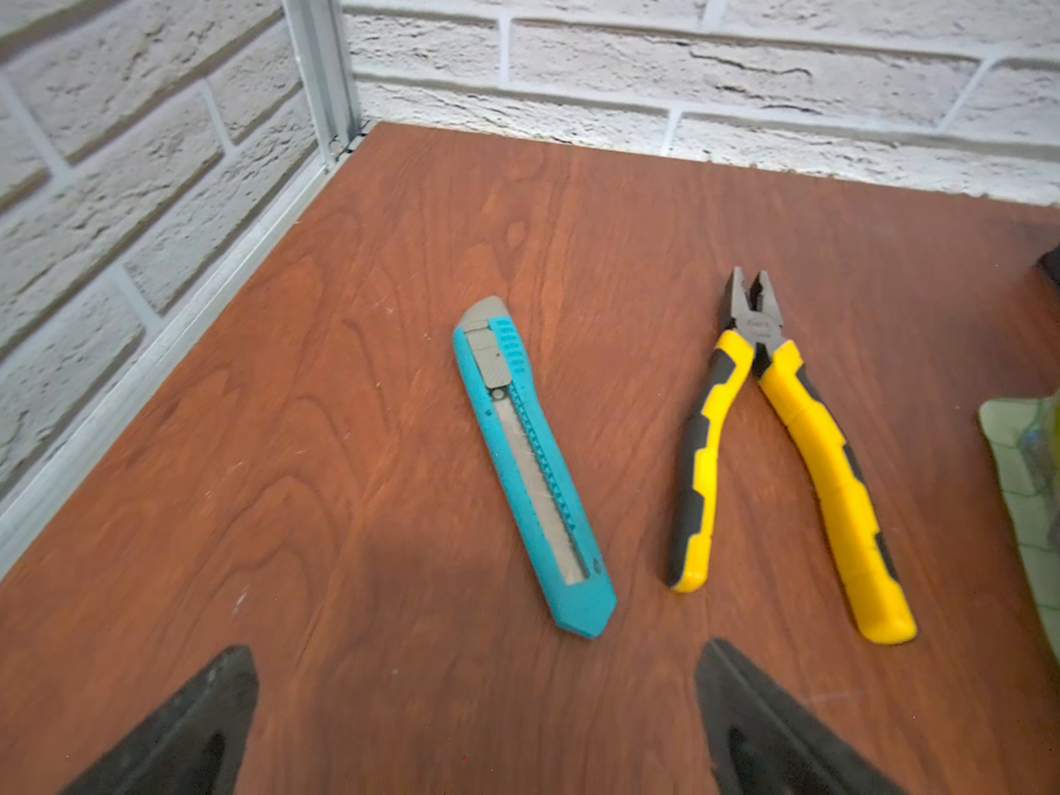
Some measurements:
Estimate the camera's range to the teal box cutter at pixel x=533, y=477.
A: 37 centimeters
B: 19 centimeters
B
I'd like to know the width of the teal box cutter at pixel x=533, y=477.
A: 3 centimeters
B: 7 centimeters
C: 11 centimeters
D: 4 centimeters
A
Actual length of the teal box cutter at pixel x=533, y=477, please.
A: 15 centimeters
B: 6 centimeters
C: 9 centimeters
A
